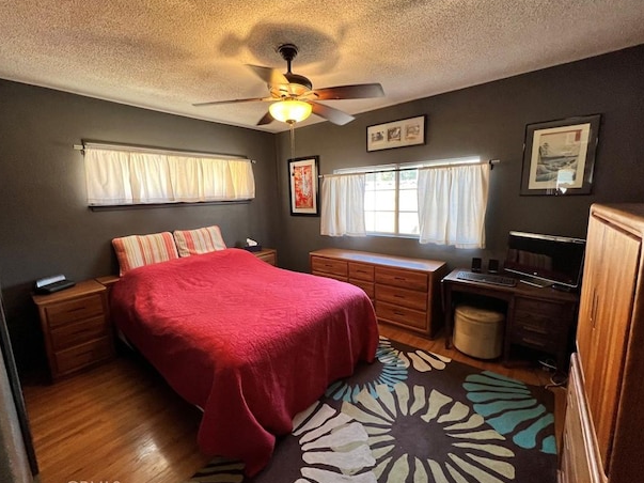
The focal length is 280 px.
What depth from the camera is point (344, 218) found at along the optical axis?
3.73 metres

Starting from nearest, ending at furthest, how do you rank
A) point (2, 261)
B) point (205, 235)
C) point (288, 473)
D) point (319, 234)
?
1. point (288, 473)
2. point (2, 261)
3. point (205, 235)
4. point (319, 234)

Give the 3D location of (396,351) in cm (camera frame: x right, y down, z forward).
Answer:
(71, 104, 264)

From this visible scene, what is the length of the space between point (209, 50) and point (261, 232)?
2687mm

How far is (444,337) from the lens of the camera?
286cm

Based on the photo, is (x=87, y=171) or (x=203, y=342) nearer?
(x=203, y=342)

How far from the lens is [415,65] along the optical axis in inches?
87.0

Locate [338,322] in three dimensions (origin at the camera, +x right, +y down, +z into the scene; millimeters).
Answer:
(120, 617, 2118)

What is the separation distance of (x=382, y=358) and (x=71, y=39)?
3.25m

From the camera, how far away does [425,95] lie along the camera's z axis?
2914mm

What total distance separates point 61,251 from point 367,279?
3041mm

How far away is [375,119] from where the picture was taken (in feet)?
10.9

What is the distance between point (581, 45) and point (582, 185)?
1.01 meters

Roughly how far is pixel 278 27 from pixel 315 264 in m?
2.57

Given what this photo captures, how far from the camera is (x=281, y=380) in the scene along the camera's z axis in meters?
1.69

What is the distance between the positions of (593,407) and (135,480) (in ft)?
6.80

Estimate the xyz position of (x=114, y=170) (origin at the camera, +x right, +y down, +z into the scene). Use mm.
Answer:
(-2091, -716, 2720)

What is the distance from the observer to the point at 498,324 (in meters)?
2.40

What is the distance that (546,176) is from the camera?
2.41 m

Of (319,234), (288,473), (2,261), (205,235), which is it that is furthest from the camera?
(319,234)

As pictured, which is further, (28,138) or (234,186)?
(234,186)

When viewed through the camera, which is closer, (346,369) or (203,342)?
(203,342)

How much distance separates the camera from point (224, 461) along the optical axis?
157cm
